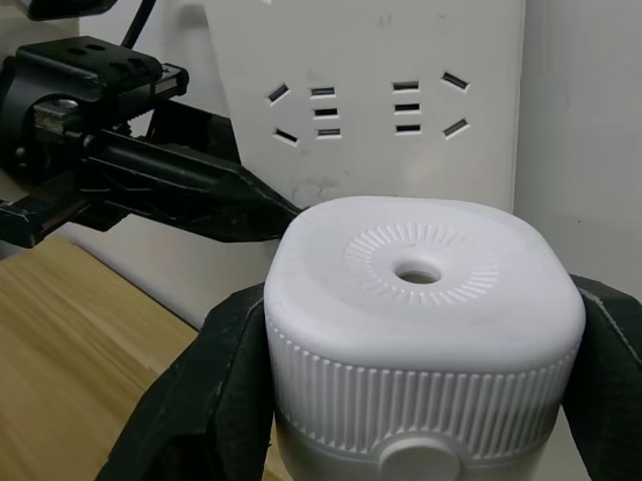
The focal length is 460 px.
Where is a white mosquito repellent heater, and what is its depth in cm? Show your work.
Pixel: (425, 318)
Opposite edges: (271, 353), (571, 362)
Size in pixels = sqrt((571 - 271)**2 + (362 - 353)**2) = 300 px
Real size ~ 4.8 cm
Depth = focal length * real size / size in pixels = 460 * 4.8 / 300 = 7.4 cm
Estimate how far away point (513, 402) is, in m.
0.07
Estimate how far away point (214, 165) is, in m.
0.14
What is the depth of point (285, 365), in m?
0.07
